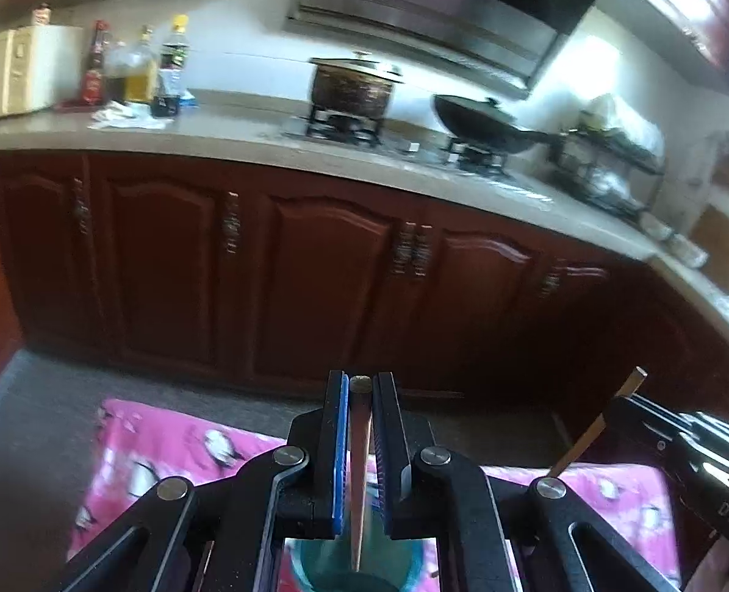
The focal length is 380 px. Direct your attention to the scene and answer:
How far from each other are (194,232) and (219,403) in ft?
1.882

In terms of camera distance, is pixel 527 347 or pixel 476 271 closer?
pixel 476 271

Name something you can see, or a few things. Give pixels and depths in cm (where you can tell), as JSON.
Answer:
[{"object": "pink penguin cloth", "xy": [167, 445], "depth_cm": 37.2}, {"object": "wooden chopstick", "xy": [360, 481]}]

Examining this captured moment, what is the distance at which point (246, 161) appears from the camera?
0.720 meters

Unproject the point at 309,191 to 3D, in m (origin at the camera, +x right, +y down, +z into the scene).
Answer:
(-0.116, -0.224, 0.774)

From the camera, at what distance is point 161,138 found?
649 mm

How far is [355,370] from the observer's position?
1.092 meters

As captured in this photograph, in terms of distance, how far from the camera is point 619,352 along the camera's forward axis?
1034 millimetres

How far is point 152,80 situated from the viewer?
2.585 feet

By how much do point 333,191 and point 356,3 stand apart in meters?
0.697

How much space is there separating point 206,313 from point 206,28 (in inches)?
37.83

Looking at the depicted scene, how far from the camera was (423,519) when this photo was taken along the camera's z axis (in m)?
0.066

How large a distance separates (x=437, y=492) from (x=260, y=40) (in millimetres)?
1346

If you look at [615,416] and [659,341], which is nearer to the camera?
[615,416]

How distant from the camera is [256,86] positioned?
1.098 meters

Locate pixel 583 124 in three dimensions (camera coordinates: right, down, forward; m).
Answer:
(0.848, -0.659, 1.163)

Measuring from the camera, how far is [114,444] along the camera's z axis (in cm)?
35.9

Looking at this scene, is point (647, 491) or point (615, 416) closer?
point (615, 416)
